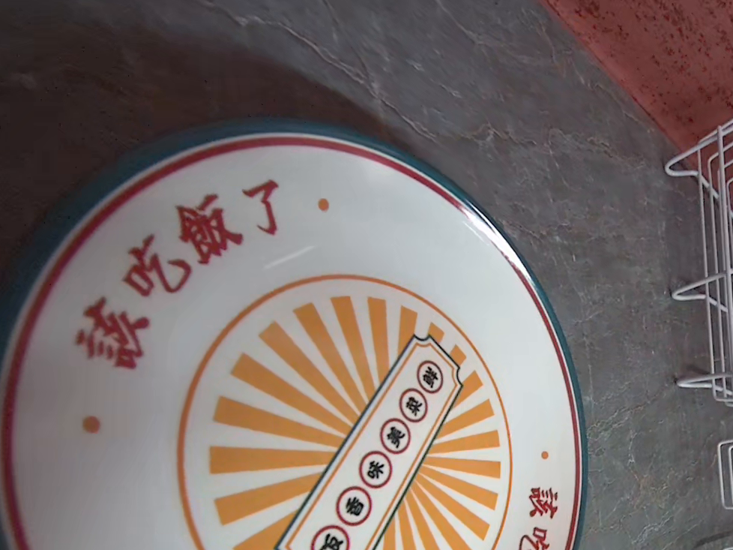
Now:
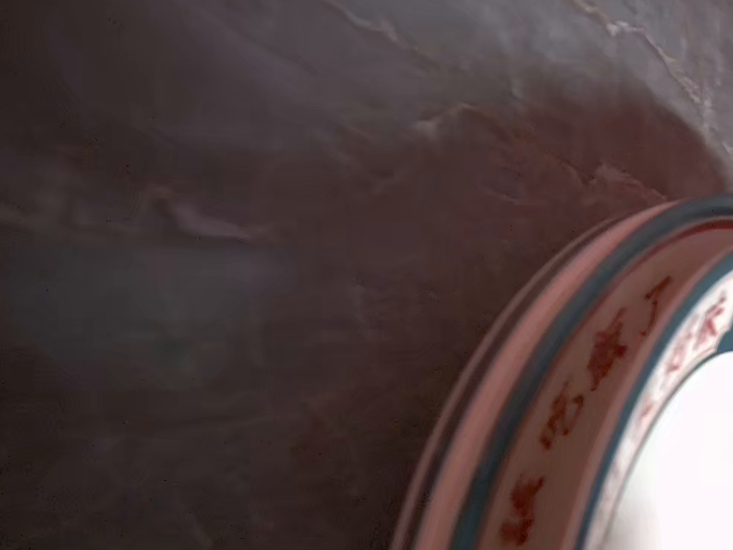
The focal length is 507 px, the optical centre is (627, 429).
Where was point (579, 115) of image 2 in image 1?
[211, 82]
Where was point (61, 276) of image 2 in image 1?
out of view
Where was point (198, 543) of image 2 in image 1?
out of view
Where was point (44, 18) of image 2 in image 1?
out of view
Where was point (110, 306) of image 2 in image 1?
out of view
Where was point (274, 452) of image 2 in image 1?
out of view
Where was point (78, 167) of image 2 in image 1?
out of view
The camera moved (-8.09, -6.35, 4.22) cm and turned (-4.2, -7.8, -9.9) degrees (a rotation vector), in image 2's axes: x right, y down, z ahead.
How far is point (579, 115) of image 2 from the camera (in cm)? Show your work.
Match in image 1: (211, 82)
Lens distortion: small, but non-square pixels can throw off triangulation
Depth by eye ≈ 13.2 cm
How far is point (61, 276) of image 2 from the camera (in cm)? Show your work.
Match in image 1: out of view, so can't triangulate
Depth by eye ≈ 6.6 cm
